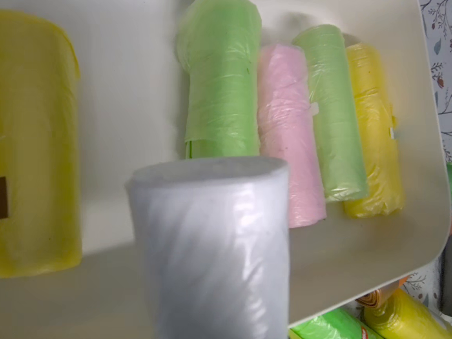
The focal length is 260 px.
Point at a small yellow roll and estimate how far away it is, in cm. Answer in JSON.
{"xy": [27, 145], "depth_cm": 13.5}
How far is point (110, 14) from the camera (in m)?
0.195
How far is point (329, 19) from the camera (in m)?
0.279
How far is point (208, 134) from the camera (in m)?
0.178
